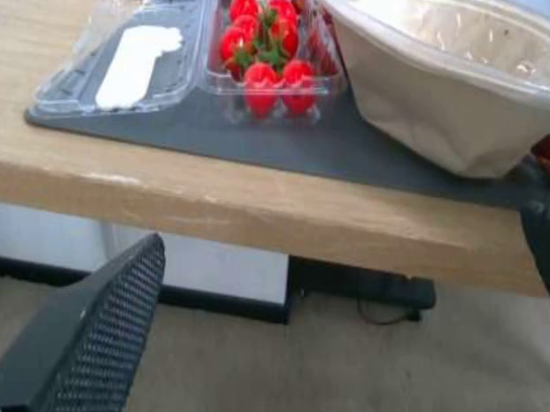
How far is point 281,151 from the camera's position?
0.263 meters

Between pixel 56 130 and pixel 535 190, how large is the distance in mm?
294

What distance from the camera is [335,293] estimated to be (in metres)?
1.142

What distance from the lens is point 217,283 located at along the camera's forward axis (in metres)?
1.112

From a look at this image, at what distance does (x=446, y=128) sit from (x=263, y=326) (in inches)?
36.99

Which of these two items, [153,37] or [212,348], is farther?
[212,348]

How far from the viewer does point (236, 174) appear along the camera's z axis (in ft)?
0.800

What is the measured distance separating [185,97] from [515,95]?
0.598ft

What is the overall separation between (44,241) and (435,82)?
1.121 meters

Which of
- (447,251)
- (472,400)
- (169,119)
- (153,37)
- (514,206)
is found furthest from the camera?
(472,400)

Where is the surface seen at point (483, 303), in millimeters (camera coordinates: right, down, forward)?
(633, 222, 1248)

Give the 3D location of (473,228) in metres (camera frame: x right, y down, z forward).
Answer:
(0.109, 0.009, 0.226)

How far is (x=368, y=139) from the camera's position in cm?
28.1

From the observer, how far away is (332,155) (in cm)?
26.6

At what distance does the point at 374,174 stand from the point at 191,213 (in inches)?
4.24

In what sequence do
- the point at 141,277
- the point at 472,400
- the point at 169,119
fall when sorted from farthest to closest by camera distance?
the point at 472,400 → the point at 169,119 → the point at 141,277

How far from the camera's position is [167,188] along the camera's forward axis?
231mm

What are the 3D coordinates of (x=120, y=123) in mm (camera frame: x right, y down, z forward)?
(-93, -38, 268)

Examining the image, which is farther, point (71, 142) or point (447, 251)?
point (71, 142)

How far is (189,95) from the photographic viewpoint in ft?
0.905

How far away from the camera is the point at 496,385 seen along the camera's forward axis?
3.452 feet

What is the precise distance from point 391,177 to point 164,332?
935mm

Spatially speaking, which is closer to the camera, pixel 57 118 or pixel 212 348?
pixel 57 118
